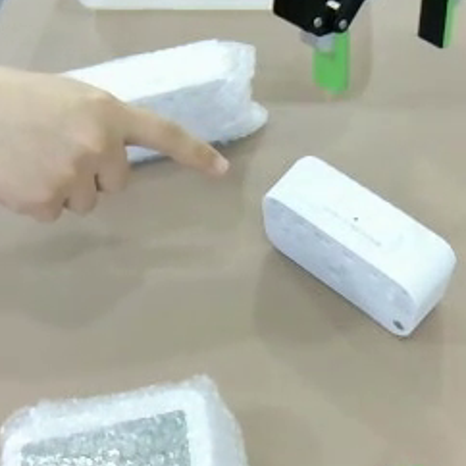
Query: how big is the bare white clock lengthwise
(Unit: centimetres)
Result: 13.7cm.
